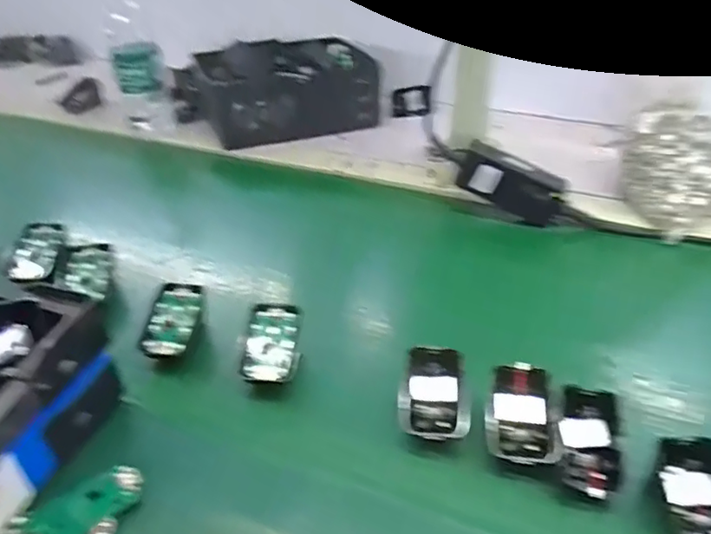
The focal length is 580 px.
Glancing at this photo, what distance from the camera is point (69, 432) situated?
0.394m

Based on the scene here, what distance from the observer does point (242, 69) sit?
32.57 inches

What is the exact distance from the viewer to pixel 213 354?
1.621 ft

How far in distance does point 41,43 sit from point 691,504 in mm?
1308

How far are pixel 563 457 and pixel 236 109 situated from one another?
0.588 meters

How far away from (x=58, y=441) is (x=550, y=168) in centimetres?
62.8

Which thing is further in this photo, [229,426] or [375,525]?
[229,426]

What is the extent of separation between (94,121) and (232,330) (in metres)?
0.678

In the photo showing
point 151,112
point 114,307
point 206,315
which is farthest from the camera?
point 151,112

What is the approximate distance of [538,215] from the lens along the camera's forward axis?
63.2cm

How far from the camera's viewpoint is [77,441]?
1.321 feet

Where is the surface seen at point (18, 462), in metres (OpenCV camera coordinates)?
(-0.204, 0.119, 0.354)

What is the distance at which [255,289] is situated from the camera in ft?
1.841

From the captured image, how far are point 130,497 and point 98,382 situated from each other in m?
0.085

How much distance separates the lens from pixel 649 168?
62.8cm

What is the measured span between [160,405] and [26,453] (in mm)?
102

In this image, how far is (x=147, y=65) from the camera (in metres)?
0.829

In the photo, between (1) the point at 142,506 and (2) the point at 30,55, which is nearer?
(1) the point at 142,506

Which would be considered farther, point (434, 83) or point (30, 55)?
point (30, 55)

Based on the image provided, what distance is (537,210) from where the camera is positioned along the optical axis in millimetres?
630

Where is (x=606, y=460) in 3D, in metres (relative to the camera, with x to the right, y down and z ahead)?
(0.171, 0.132, 0.398)

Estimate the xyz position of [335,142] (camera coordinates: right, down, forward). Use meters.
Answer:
(-0.028, -0.174, 0.814)

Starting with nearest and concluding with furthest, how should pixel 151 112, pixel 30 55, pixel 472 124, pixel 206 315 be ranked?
1. pixel 206 315
2. pixel 472 124
3. pixel 151 112
4. pixel 30 55
